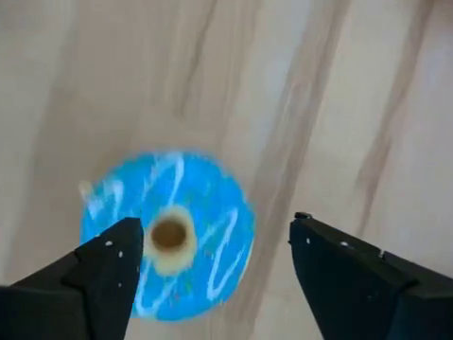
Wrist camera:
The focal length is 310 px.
whats the distance to the large blue donut at [169, 235] from the gripper fingers
Options: 43 mm | 9 mm | 15 mm | 25 mm
Answer:
43 mm
